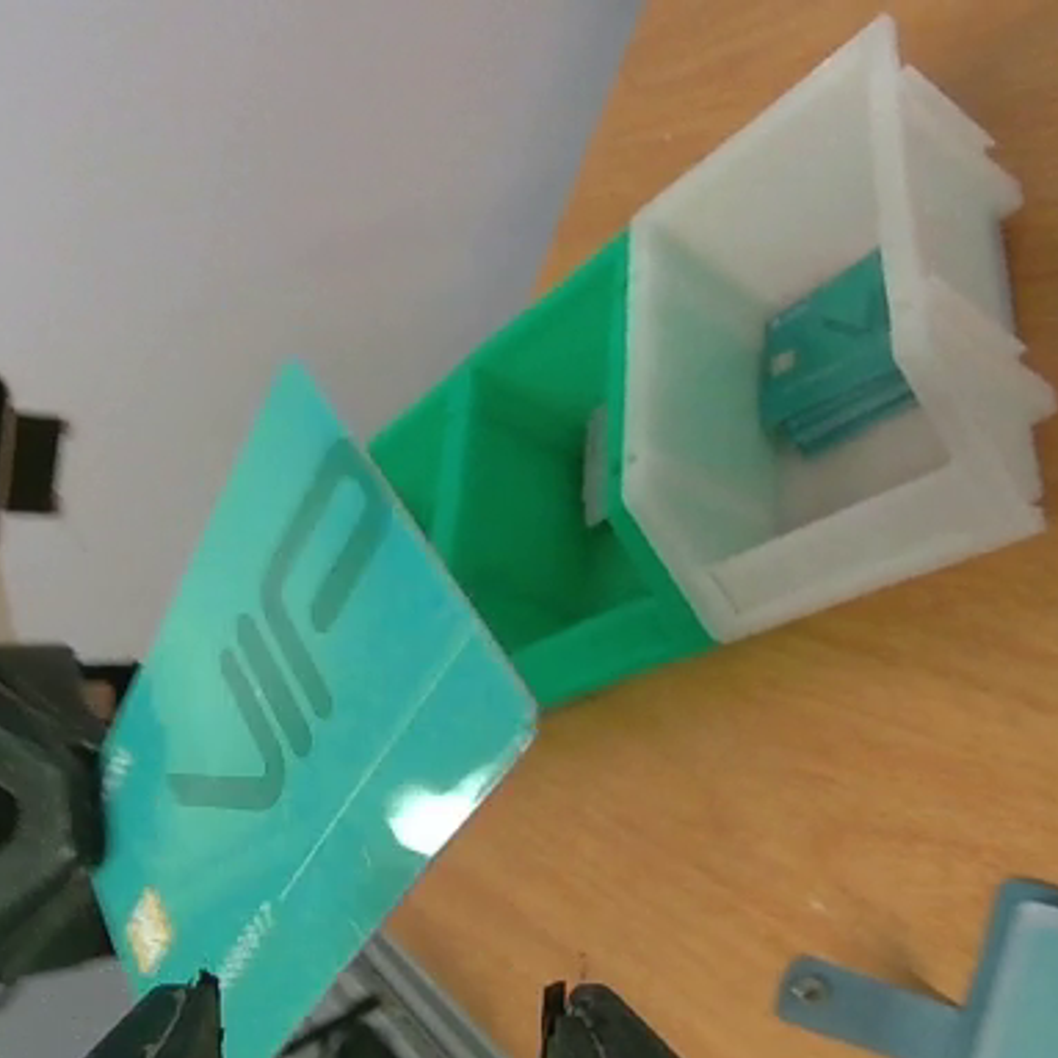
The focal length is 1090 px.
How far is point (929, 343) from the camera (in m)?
0.30
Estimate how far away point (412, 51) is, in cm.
69.4
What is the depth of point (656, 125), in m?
0.62
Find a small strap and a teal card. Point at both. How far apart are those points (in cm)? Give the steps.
Small strap: at (832, 1001), depth ≈ 31.9 cm
Teal card: at (321, 716), depth ≈ 11.2 cm
Difference in the image plane ≈ 17.1 cm
Depth difference = 31.9 − 11.2 = 20.7 cm
Total distance = √(difference in the image plane² + depth difference²) = √(17.1² + 20.7²) = 26.8 cm
